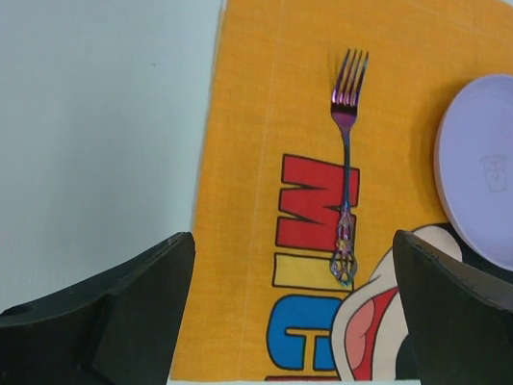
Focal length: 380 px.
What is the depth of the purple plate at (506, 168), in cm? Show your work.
True span ≈ 19.9 cm
Opposite edges: (508, 75), (508, 269)
Span in the image = 269 − 75 = 194 px
Distance from the camera = focal length × true span / span in the image = 380 × 19.9 / 194 = 39.0 cm
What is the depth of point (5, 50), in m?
0.252
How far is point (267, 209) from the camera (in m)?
0.301
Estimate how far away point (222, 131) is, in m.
0.297
